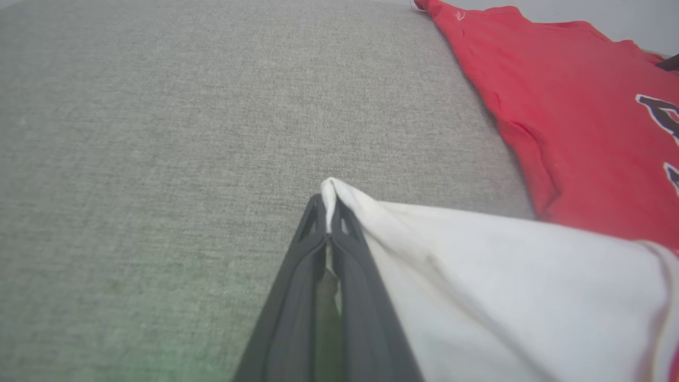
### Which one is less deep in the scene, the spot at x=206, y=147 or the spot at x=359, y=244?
spot at x=359, y=244

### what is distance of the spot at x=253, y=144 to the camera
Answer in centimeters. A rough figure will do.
12

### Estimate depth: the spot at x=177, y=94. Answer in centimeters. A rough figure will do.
14

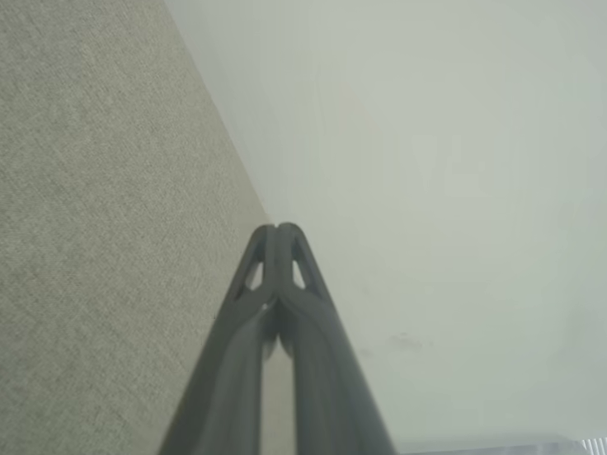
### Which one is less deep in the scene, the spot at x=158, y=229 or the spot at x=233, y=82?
spot at x=158, y=229

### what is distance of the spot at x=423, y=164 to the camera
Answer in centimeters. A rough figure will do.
65

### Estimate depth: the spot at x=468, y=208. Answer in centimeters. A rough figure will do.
70

